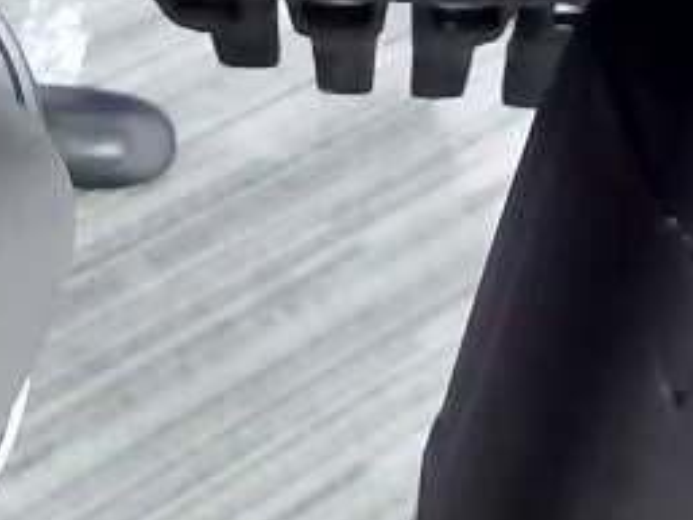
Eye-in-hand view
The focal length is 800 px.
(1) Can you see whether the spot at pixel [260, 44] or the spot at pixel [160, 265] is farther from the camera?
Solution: The spot at pixel [160, 265]
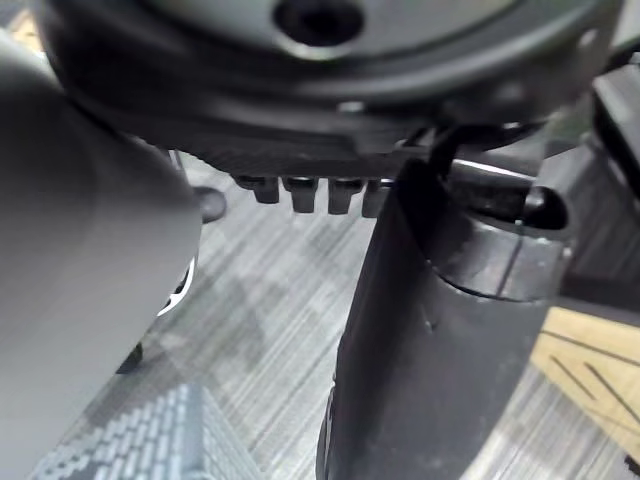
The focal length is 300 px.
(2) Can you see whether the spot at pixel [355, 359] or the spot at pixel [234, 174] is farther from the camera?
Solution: The spot at pixel [234, 174]
